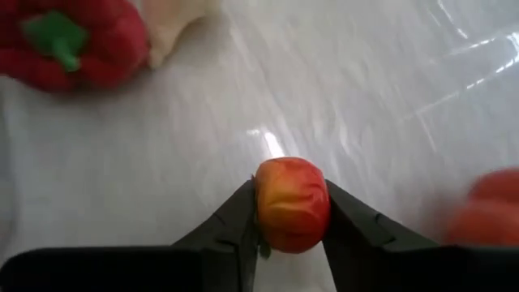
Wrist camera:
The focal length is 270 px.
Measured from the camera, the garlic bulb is five inches away.
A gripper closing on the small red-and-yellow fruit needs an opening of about one inch.
